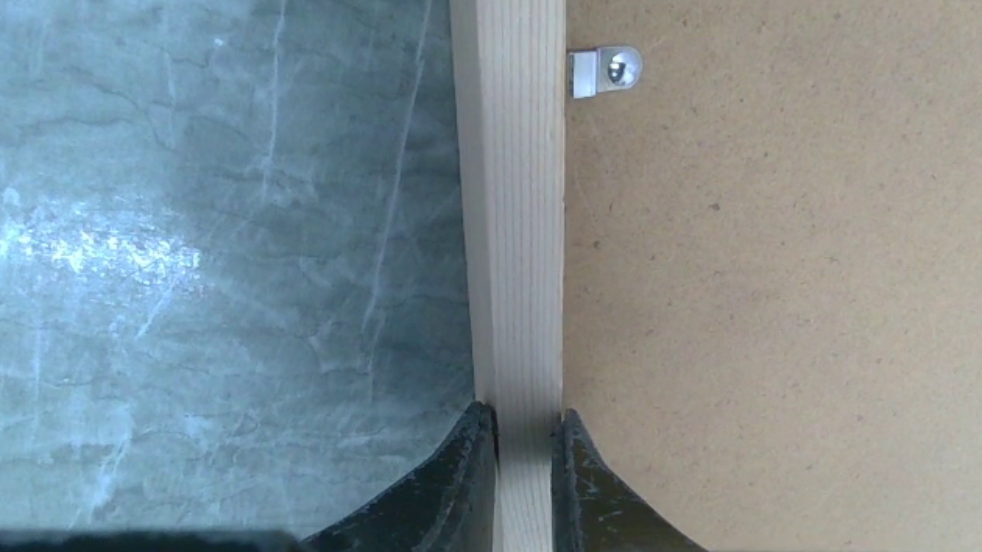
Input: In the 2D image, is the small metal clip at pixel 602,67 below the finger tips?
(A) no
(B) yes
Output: A
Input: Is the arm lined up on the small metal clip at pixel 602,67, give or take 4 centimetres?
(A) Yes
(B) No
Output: B
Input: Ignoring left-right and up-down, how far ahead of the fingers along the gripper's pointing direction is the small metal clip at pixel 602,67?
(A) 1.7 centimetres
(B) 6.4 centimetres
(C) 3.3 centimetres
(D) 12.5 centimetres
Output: C
